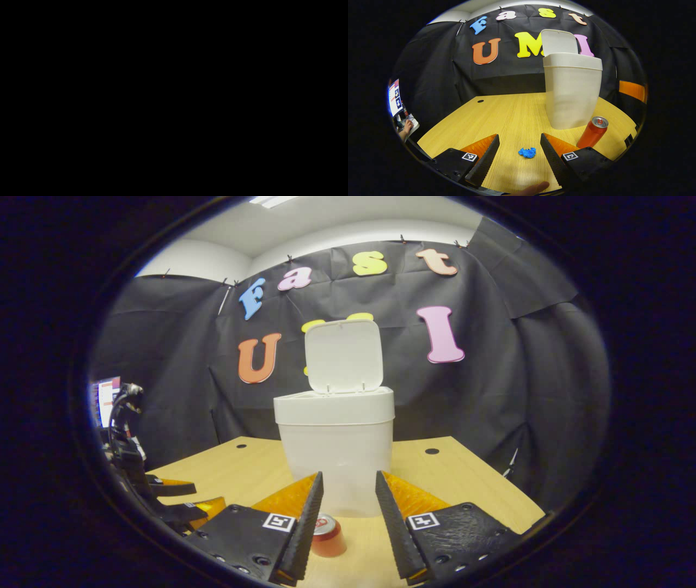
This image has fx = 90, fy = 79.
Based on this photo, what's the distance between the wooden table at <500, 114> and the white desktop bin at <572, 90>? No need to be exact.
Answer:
33 centimeters
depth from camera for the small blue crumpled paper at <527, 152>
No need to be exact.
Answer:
19 centimeters
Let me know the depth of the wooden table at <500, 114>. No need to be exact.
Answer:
40 centimeters
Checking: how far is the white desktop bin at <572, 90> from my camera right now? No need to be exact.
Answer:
20 centimeters
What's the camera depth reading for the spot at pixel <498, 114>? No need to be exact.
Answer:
41 centimeters
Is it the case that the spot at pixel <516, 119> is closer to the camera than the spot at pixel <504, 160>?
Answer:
no
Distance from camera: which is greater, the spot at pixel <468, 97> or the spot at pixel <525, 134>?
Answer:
the spot at pixel <468, 97>
